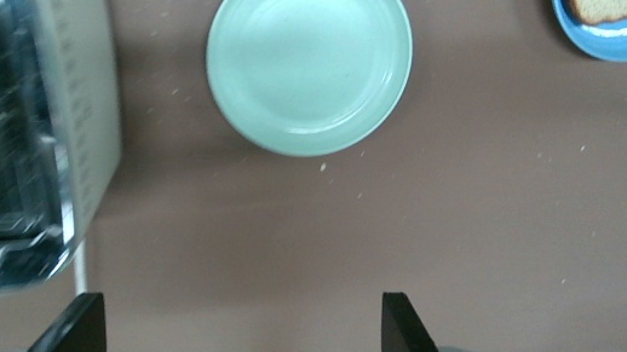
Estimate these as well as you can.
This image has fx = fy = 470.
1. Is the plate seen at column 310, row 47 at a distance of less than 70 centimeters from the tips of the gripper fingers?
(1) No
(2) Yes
(2) Yes
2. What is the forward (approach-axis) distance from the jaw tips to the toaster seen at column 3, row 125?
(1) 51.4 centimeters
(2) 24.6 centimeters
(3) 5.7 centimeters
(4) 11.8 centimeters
(4) 11.8 centimeters
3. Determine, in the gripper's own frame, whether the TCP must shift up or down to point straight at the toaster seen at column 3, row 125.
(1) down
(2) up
(2) up
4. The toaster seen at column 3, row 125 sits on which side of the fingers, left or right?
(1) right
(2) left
(2) left
